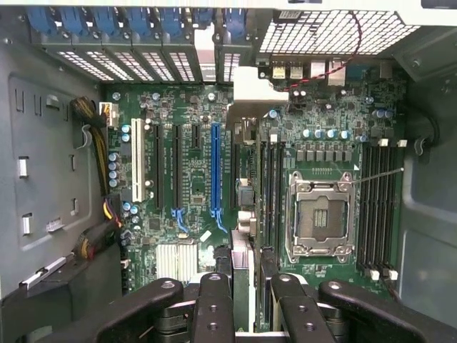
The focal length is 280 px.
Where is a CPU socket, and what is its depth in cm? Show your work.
Location: (319, 206)
Edge pixels: (319, 255), (320, 180)
Size in the image = sqrt((320 - 319)**2 + (255 - 180)**2) = 75 px
Actual size ~ 8.3 cm
Distance from the camera = focal length * actual size / size in the image = 280 * 8.3 / 75 = 31.0 cm
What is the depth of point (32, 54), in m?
0.189
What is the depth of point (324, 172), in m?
0.305
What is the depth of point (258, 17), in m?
0.186
